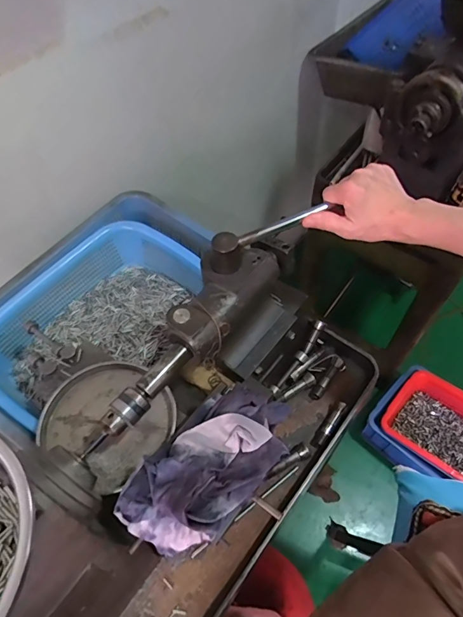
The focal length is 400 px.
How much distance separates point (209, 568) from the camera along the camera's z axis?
51.4cm

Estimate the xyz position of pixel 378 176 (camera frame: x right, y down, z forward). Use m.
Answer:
(0.160, -0.139, 0.445)

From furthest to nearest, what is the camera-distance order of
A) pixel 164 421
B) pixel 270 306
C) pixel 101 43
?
pixel 101 43
pixel 270 306
pixel 164 421

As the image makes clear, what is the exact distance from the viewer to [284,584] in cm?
74.0

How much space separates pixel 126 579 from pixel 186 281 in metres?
0.461

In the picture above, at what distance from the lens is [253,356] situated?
51.5 cm

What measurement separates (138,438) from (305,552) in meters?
0.900

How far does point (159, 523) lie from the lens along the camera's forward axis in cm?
35.4

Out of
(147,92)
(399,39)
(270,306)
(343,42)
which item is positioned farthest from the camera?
(343,42)

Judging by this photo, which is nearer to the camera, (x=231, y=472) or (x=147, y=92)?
(x=231, y=472)

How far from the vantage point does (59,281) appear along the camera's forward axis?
0.674 meters

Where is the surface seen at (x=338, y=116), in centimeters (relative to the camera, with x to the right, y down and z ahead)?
(33.2, -58.0, 129.3)

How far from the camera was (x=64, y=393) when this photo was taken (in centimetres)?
48.4

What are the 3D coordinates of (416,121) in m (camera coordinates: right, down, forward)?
(0.292, -0.288, 0.650)

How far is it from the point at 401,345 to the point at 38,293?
1064 millimetres

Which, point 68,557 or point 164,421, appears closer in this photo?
point 68,557

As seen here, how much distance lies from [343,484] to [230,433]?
3.234 ft

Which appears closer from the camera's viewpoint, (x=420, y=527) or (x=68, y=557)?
(x=68, y=557)

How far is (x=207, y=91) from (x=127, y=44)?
0.700 feet

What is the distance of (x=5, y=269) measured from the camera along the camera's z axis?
727 mm

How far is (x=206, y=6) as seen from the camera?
30.26 inches

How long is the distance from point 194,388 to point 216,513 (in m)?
0.195

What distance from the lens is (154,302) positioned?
0.705 m
